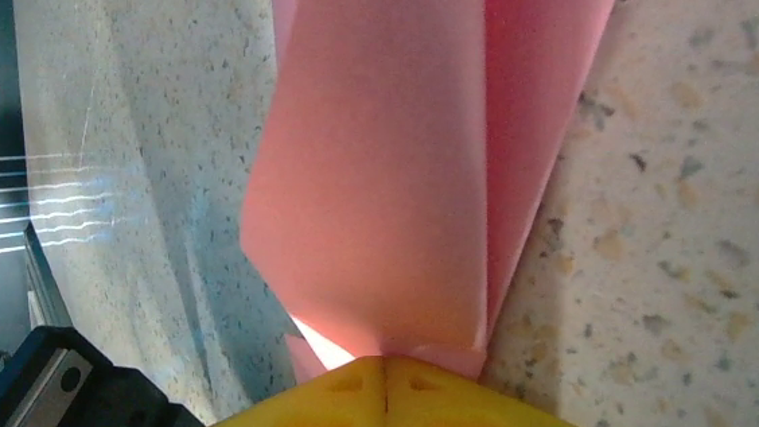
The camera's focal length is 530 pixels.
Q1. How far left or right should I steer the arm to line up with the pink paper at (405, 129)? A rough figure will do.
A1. right: 3 millimeters

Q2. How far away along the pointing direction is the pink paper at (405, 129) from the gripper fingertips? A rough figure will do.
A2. 14 millimeters

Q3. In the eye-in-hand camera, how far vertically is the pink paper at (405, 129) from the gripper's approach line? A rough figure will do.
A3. up: 42 millimeters

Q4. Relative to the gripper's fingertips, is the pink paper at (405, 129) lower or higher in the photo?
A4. higher

